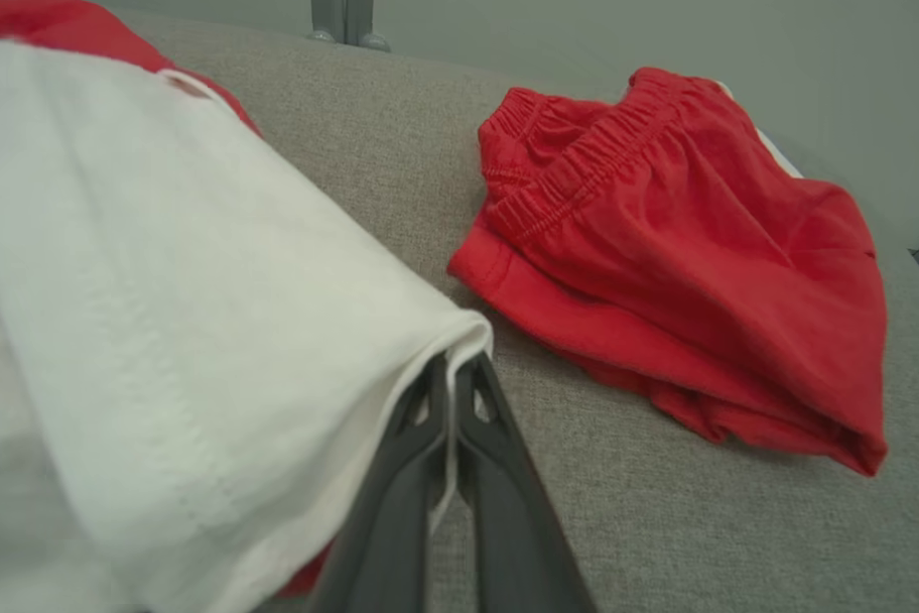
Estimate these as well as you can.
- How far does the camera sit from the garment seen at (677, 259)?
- Approximately 5.6 inches.
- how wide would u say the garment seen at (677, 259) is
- 5.8 inches
